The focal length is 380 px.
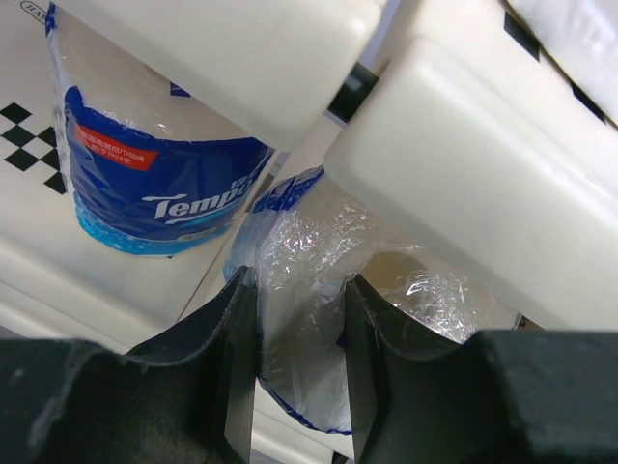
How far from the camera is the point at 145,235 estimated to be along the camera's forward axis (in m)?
0.203

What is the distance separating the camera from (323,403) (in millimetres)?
134

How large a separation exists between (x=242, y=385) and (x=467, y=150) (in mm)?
81

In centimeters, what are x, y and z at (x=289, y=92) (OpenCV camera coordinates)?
(-0.3, -2.0, 5.4)

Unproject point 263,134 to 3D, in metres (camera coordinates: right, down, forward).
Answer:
(-0.007, -0.015, 0.059)

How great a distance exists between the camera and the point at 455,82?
5.6 centimetres

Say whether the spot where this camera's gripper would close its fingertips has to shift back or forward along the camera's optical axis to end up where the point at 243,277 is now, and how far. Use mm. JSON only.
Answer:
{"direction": "back", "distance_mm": 19}

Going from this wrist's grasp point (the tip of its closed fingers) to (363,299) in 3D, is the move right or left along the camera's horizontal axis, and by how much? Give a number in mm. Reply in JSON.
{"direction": "right", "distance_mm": 19}

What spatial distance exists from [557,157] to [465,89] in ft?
0.065

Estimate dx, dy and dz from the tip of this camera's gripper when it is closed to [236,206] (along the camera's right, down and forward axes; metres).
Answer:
(-0.039, -0.034, 0.070)

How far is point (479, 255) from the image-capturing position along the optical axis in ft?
0.210

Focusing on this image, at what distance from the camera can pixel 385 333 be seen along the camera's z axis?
83mm

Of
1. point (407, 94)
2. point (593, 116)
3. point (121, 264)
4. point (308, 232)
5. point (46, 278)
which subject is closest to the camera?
point (407, 94)

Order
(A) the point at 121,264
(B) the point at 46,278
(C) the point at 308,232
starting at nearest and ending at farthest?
(C) the point at 308,232 → (B) the point at 46,278 → (A) the point at 121,264

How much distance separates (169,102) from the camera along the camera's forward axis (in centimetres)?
14.8

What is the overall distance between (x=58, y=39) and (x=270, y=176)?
173mm

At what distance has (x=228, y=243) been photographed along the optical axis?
0.846 feet

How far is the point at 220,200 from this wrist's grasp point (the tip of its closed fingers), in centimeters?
7.1

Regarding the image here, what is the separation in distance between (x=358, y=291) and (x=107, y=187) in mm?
122

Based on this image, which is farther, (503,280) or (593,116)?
(593,116)

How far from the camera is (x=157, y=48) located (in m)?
0.053

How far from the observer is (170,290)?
0.226 metres

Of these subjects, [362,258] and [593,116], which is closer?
[593,116]

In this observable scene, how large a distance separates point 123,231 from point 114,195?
33 millimetres

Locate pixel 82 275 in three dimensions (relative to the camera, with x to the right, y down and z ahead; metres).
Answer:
(-0.125, 0.023, 0.207)

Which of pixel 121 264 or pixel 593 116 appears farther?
pixel 121 264

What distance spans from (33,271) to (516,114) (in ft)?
0.749
